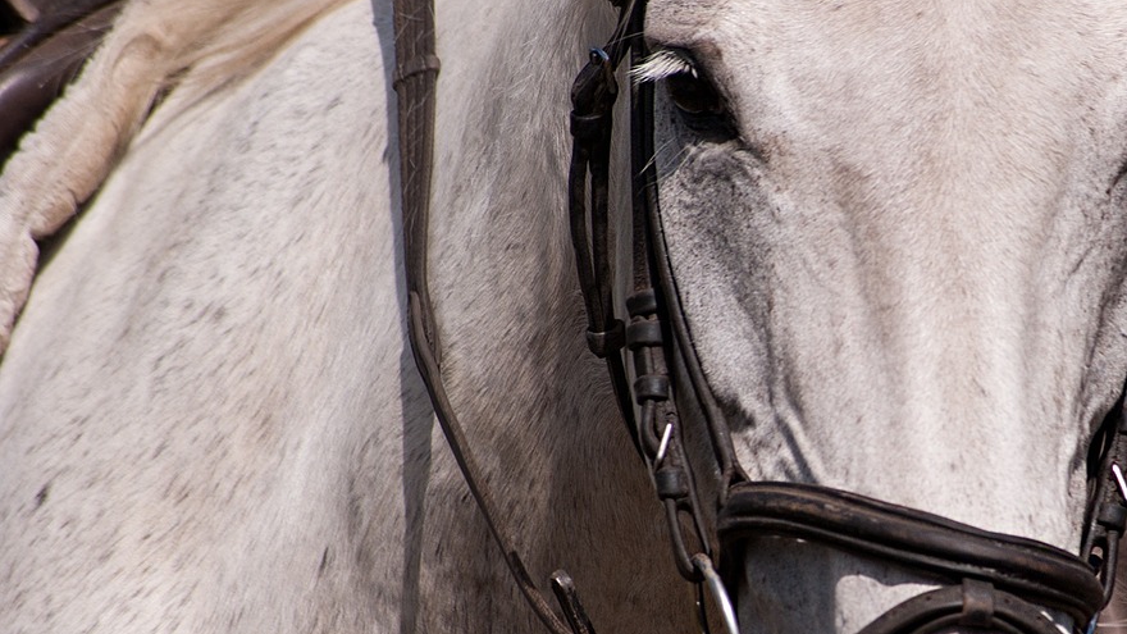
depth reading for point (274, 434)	4.4 ft
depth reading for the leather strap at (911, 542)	3.4 ft
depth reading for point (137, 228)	4.7 ft
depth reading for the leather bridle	3.5 ft
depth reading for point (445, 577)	4.2 ft
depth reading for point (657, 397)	3.7 ft
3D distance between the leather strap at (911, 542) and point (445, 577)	1.0 ft
